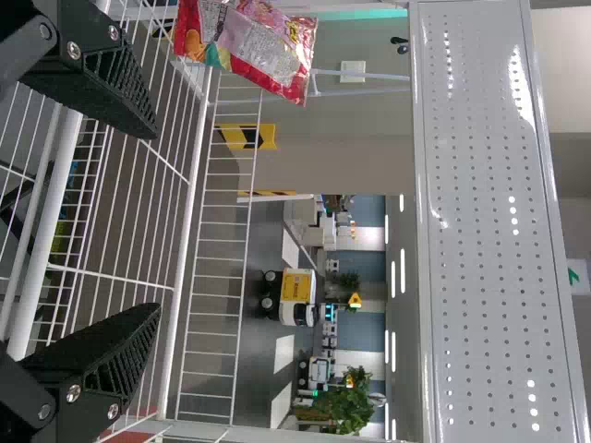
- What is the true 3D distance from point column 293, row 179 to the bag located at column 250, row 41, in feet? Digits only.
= 5.5
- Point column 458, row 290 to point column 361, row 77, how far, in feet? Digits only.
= 4.9
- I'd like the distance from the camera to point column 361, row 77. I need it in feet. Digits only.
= 5.7
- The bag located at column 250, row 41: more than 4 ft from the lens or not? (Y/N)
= N.
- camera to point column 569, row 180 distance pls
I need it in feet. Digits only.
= 6.5
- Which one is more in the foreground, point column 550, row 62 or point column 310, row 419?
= point column 550, row 62
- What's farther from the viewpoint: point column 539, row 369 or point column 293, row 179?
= point column 293, row 179
